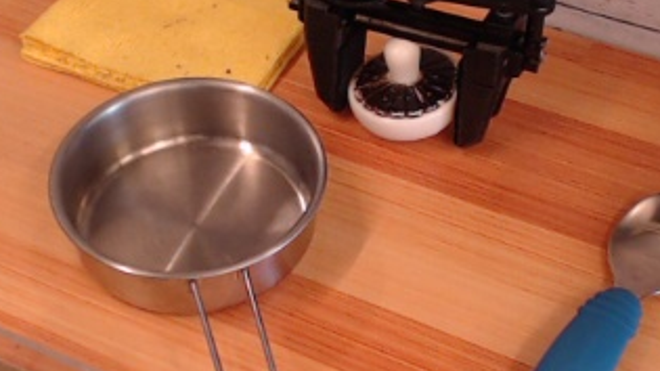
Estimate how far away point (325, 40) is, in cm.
48.7
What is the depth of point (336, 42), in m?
0.488
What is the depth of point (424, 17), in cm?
47.6
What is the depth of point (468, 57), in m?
0.463
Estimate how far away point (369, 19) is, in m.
0.484
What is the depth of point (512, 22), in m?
0.463
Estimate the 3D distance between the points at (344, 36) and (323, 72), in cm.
1.6
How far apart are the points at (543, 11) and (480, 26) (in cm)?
3.0
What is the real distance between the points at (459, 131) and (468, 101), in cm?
1.6
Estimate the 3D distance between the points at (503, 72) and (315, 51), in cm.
7.5
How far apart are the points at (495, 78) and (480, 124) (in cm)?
2.4
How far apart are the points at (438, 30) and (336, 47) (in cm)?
4.2
